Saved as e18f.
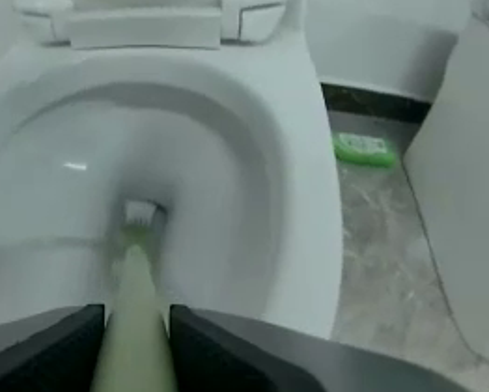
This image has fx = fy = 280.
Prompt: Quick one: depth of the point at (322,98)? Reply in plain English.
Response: The camera is 271 mm from the point at (322,98).

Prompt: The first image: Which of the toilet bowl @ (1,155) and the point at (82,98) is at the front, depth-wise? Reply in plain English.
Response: The toilet bowl @ (1,155) is nearer the lens.

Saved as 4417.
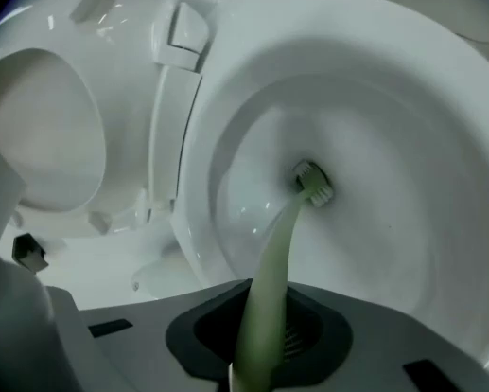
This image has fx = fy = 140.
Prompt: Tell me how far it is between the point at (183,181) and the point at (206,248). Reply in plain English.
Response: Close to 109 mm.

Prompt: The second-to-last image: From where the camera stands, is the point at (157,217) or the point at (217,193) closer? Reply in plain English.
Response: The point at (217,193).

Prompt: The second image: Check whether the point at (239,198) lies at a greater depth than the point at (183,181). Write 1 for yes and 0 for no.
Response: 1

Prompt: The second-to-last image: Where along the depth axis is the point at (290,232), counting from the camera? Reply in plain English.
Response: Somewhere near 192 mm.

